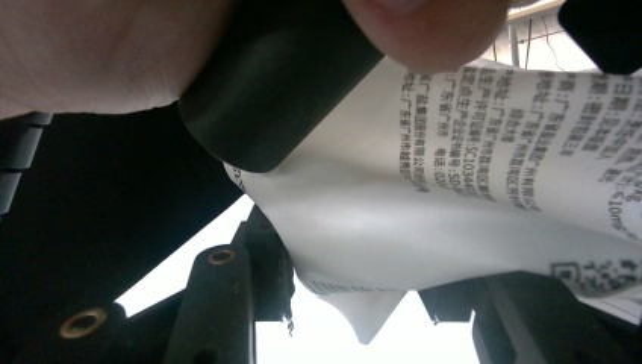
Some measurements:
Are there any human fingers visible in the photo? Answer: Yes, fingers are visible along the top.
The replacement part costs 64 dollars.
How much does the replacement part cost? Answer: 64 dollars
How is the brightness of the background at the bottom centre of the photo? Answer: It is very bright and washed out to white.
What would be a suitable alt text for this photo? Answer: Close-up of a hand and black gripper parts around a white packet printed with Chinese text.
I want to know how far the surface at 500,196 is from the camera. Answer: 6.6 cm
